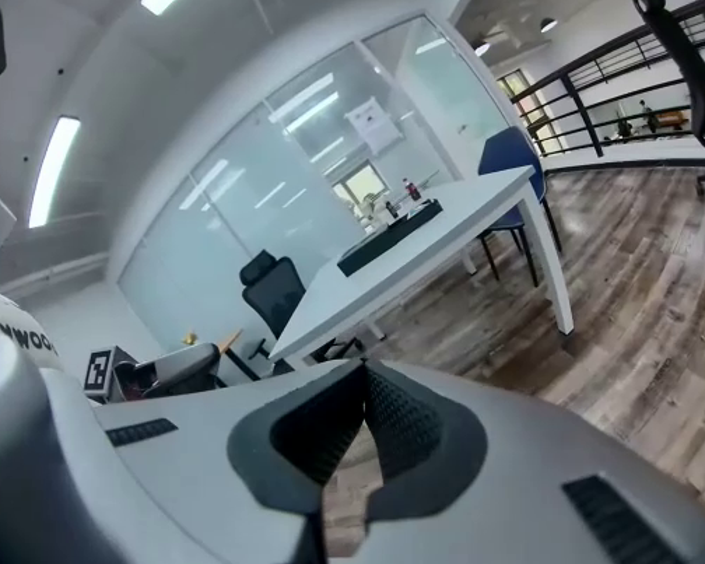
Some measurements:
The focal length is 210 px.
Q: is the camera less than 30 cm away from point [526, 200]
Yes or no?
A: No.
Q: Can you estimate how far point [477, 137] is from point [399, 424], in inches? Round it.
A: Approximately 100 in.
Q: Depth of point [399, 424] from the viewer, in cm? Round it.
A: I'd say 8 cm.
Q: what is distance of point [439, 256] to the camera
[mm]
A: Depth: 542 mm.
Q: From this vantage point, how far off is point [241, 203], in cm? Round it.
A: Its depth is about 190 cm.
